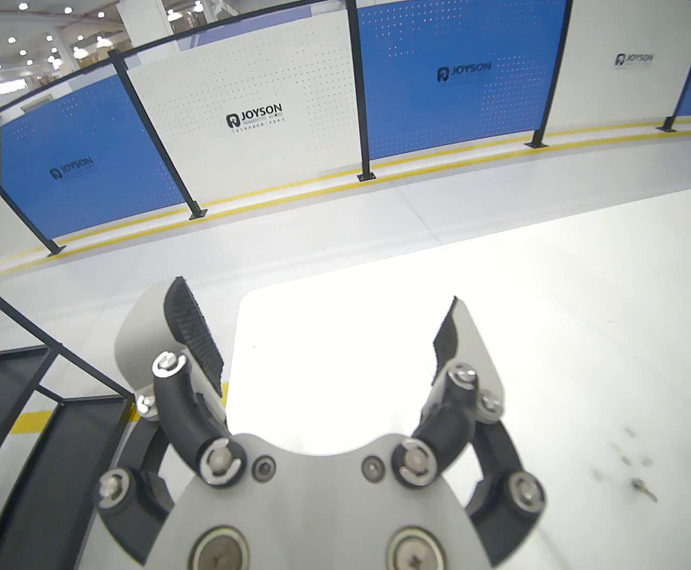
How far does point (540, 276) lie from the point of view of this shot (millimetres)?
348

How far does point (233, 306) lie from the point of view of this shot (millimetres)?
1405

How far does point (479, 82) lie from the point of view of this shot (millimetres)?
1821

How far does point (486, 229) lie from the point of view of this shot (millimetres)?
1489

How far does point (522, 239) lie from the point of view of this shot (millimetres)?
404

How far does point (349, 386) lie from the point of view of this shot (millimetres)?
285

